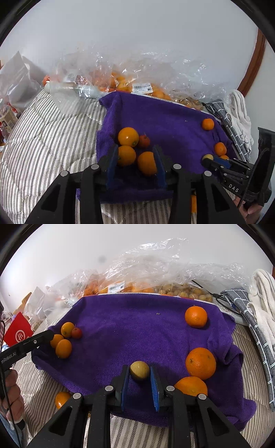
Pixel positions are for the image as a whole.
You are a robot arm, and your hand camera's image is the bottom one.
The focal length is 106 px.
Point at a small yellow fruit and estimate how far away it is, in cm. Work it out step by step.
Location: (139, 370)
Edge pixels: (139, 361), (139, 381)
Size in pixels = 381 - 361 = 20 px
Actual size ≈ 2.3 cm
Distance = focal length * actual size / size in pixels = 106 * 2.3 / 20 = 12.2 cm
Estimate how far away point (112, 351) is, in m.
0.161
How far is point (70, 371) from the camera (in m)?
0.142
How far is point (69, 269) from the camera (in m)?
0.320
